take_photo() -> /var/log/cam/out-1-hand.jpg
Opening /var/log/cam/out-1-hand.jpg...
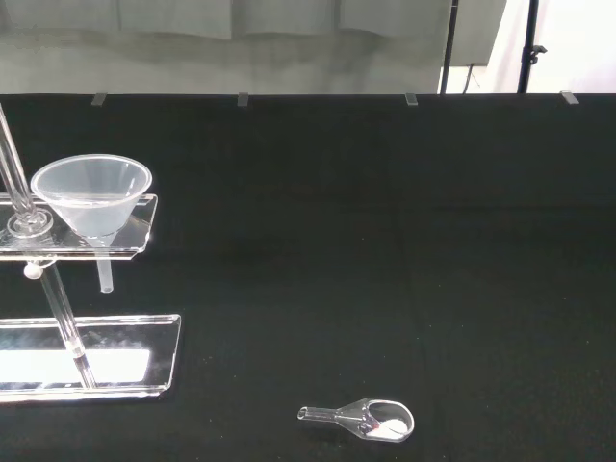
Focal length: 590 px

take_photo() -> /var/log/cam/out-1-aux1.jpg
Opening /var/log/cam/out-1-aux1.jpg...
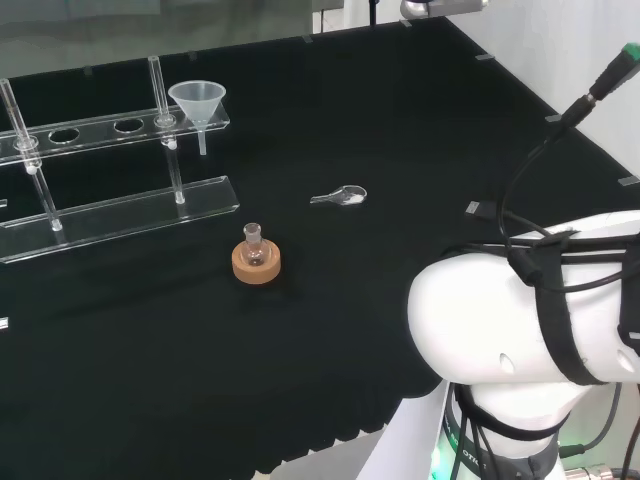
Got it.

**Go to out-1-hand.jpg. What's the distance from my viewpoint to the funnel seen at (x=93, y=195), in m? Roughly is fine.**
The depth is 0.49 m.

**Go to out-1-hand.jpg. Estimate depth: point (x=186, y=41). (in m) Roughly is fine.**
1.31 m, roughly.

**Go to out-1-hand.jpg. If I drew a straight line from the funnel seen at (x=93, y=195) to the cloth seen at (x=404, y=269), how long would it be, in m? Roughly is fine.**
Somewhere around 0.38 m.

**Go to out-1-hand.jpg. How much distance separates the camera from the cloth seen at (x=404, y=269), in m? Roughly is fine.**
It's roughly 0.71 m from the lens.

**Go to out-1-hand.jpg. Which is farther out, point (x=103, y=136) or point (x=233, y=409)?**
Looks like point (x=103, y=136).

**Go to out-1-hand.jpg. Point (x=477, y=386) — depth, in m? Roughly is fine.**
About 0.58 m from the camera.

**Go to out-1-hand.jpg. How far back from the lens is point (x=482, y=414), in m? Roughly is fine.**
About 0.56 m from the camera.

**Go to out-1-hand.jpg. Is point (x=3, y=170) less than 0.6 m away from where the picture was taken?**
yes

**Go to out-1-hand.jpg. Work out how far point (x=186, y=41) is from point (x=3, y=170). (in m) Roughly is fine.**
~0.94 m

